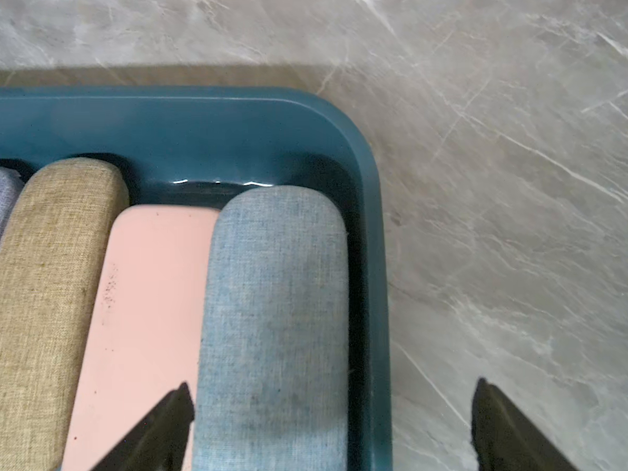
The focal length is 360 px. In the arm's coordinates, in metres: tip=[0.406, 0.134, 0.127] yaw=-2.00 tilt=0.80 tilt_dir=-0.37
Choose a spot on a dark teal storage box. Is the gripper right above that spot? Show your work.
Dark teal storage box: at (184, 139)
Where the gripper would land: (332, 389)
Offset right in the image ≈ -0.085 m
Offset up in the image ≈ 0.116 m
Image right, in the arm's axes = (cos(yaw), sin(yaw)) = (cos(-2.00), sin(-2.00)) = (-0.416, -0.909)
Image up, in the arm's axes = (-sin(yaw), cos(yaw)) = (0.909, -0.416)
Move = offset right × image right + offset up × image up = -0.085 × (-0.416, -0.909) + 0.116 × (0.909, -0.416) = (0.141, 0.029) m
New position = tip + move = (0.406, 0.134) + (0.141, 0.029) = (0.547, 0.163) m
Length of the move = √(0.141² + 0.029²) = 0.144 m
Lined up (within 0.02 m)? 0.144 ≥ 0.02, so no
